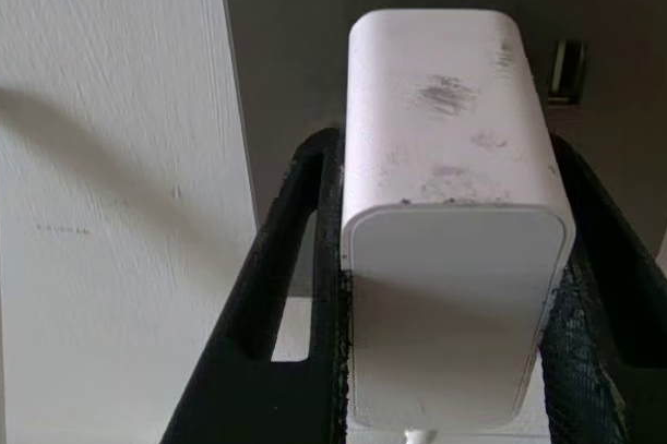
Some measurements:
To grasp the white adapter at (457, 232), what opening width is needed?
2.9 cm
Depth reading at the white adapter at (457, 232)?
9.0 cm
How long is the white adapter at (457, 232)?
7.1 cm
